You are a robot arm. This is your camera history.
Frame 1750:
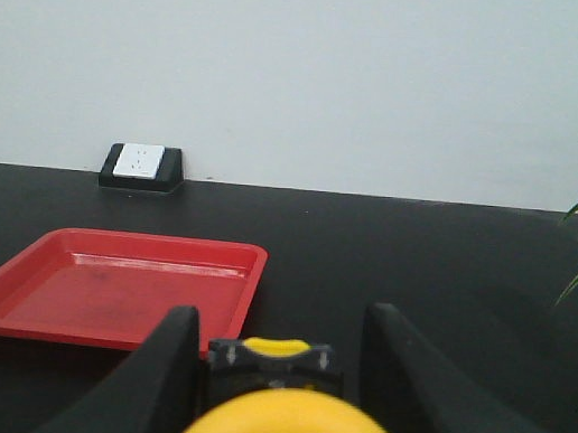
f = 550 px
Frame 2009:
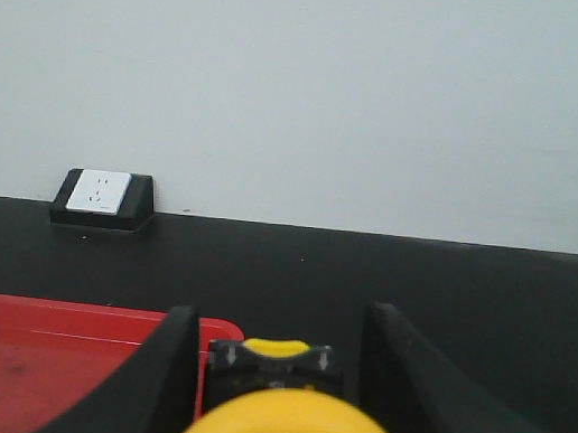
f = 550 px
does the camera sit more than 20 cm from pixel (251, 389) no
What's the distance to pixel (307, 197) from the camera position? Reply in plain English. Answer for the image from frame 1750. The depth is 110.7 cm.
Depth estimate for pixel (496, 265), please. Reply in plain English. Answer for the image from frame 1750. The depth is 85.6 cm.
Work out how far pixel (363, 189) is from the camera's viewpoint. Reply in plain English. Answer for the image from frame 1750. About 113.9 cm.
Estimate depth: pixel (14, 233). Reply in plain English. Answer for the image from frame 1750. Pixel (14, 233) sits about 88.9 cm away.
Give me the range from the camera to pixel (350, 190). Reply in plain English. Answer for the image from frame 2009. Estimated at 92.0 cm.
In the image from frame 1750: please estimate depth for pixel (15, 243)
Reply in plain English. Roughly 85.5 cm.
